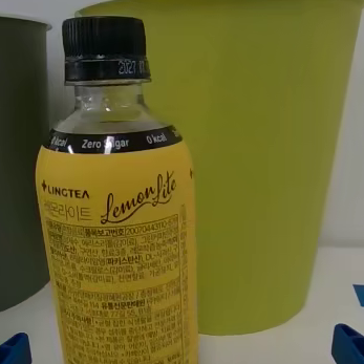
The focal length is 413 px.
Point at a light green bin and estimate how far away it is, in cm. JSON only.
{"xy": [248, 158], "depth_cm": 25.5}
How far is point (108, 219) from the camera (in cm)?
14.2
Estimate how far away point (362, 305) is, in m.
0.341
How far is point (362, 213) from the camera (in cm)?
43.6
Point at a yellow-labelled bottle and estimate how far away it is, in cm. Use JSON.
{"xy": [121, 262], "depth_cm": 14.9}
